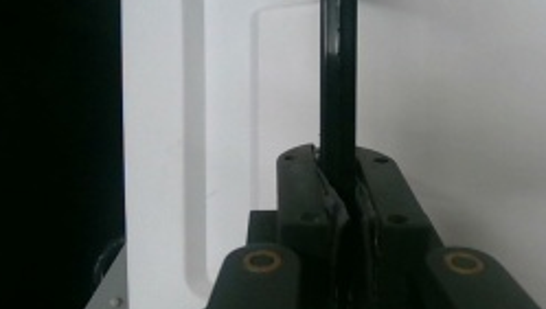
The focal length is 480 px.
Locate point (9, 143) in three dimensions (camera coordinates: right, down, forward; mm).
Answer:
(-574, -24, 1058)

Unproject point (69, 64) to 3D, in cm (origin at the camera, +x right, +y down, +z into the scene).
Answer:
(-46.5, -20.6, 110.5)

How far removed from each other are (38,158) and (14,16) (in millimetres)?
312

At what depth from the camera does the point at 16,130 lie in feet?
3.48

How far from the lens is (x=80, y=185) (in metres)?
1.16

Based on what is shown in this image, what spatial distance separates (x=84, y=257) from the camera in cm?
120.0

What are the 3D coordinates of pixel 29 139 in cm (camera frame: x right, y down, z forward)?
(-54.3, -3.4, 108.0)

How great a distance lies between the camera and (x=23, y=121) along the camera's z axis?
106.6 cm

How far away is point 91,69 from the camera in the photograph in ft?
3.72

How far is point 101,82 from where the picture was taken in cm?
115.4

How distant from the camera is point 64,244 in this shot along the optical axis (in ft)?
3.83

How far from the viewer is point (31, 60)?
1059mm

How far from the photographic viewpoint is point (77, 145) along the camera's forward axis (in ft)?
3.76
